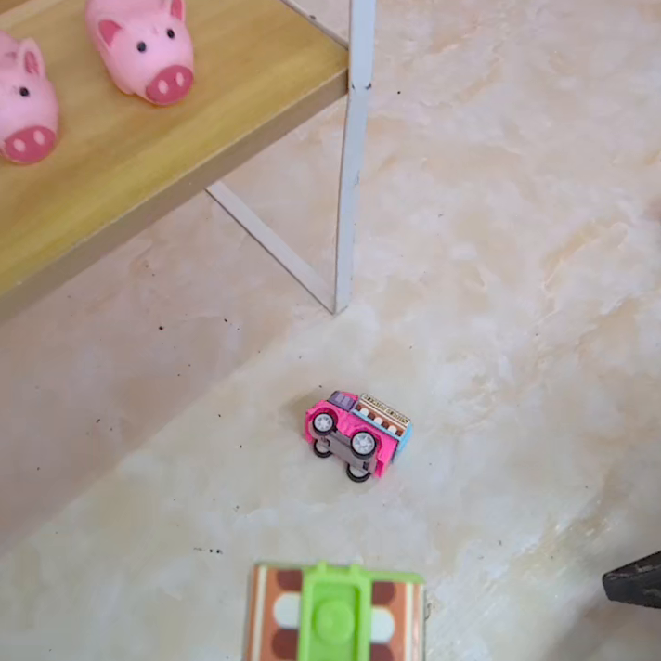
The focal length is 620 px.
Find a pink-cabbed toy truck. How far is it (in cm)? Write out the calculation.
Position in the image: (353, 426)
Endpoints: (314, 405), (393, 458)
Span in the image = sqrt((393 - 314)^2 + (458 - 405)^2) = 95 px
Physical span: about 4.7 cm
Depth = focal length * physical span / span in the image = 620 * 4.7 / 95 = 30.7 cm
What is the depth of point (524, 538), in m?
0.31
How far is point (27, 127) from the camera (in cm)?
20.3
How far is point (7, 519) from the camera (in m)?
0.32
